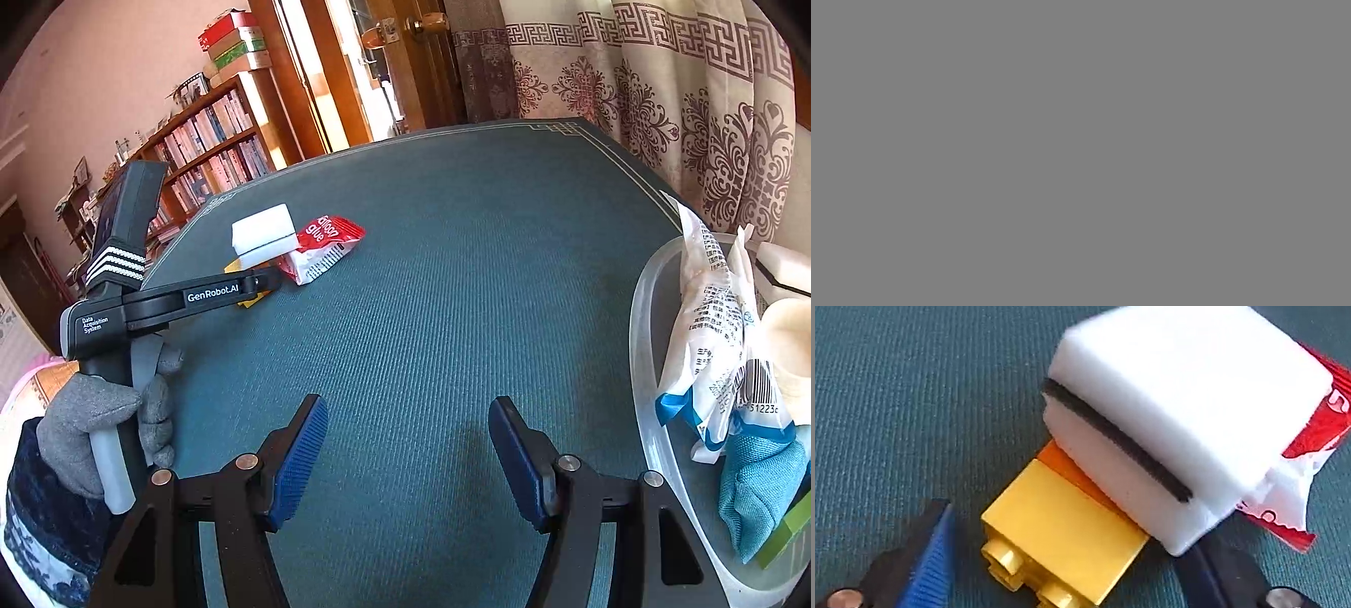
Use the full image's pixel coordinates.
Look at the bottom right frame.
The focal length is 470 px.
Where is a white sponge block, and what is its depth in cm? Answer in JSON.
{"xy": [1179, 408], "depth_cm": 8.4}
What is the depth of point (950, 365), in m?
0.165
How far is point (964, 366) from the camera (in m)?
0.164
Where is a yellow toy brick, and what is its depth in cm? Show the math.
Position in the image: (1062, 549)
Endpoints: (1002, 490), (1111, 593)
Size in the image = √((1111 - 1002)² + (593 - 490)²) = 150 px
Real size ≈ 3.3 cm
Depth = focal length · real size / size in the image = 470 · 3.3 / 150 = 10.3 cm
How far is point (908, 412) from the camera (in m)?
0.151
